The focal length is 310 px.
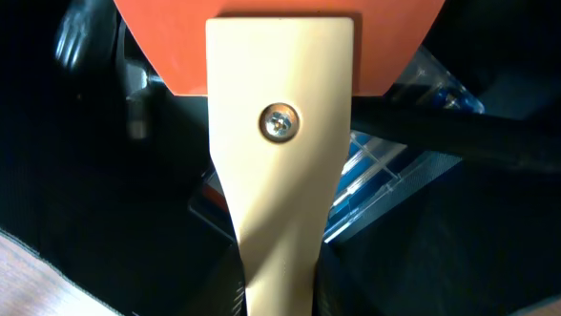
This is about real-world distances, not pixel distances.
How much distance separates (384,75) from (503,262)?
7.9 cm

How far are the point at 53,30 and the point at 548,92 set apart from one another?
222 millimetres

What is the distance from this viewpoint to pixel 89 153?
143 mm

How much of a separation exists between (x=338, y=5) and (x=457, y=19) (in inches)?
3.64

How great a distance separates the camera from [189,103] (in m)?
0.150

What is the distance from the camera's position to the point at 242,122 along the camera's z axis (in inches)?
2.62

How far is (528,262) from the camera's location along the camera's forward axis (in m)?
0.097

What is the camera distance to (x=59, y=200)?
0.120m

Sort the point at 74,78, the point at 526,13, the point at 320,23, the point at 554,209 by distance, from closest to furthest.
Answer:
the point at 320,23
the point at 554,209
the point at 526,13
the point at 74,78

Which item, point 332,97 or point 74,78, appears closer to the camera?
point 332,97

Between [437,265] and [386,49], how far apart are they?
0.092m

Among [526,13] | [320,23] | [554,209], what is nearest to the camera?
[320,23]

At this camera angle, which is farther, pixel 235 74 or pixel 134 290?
pixel 134 290

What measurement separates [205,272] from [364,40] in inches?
4.96

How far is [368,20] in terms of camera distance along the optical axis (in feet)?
0.210

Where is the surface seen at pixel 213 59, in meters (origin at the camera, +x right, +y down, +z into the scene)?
(-0.014, -0.020, 0.064)

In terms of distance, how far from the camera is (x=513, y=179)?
0.121 meters

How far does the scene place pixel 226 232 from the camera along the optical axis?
0.172 m

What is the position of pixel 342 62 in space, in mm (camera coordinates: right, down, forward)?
(13, -20, 63)

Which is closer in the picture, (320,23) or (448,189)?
(320,23)

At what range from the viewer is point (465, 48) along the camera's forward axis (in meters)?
0.131

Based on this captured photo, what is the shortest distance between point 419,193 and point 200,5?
5.40 inches

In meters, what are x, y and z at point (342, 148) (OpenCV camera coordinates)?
(0.014, -0.002, 0.069)
